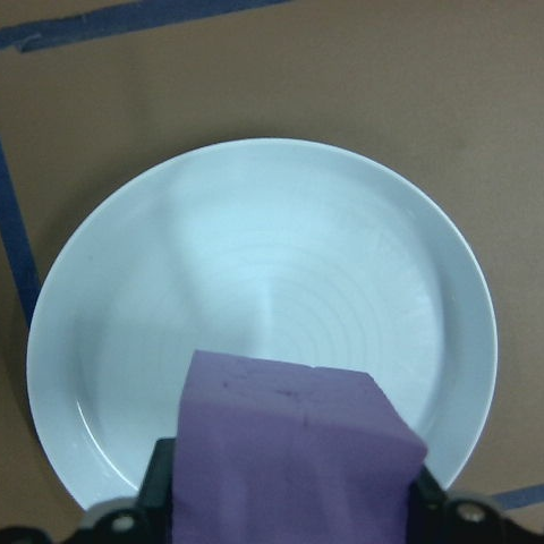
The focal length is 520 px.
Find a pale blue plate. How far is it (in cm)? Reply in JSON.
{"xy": [261, 322], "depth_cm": 22.6}
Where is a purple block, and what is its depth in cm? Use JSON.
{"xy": [289, 452], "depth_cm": 12.7}
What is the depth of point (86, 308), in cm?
21.5
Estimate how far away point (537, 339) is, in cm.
24.6
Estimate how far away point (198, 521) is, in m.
0.126
